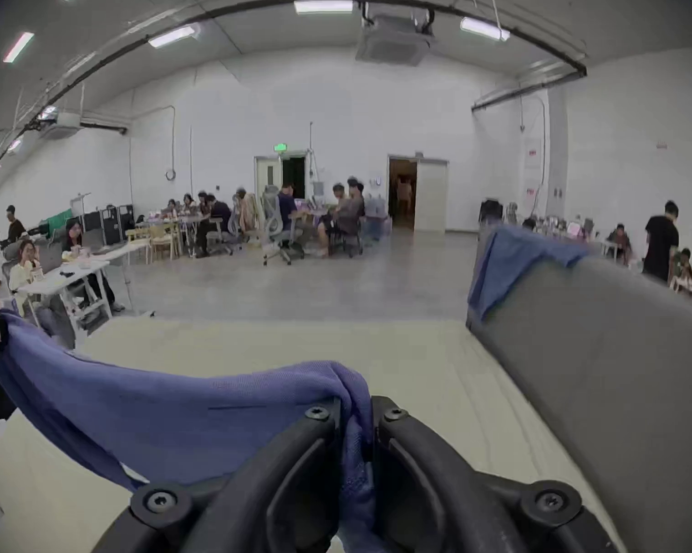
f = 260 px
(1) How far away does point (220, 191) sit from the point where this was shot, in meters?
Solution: 6.45 m
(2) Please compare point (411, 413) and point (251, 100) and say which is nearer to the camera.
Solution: point (411, 413)
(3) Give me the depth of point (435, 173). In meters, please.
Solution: 6.47 m
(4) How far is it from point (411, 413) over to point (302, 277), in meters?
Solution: 2.80 m
